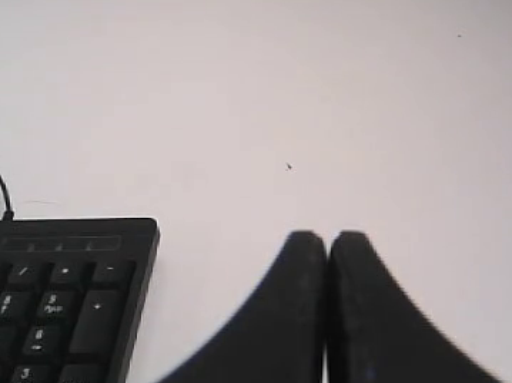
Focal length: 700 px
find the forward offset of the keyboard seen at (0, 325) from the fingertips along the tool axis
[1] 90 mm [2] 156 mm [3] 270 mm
[2]
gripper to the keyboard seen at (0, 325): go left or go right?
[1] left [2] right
[1]
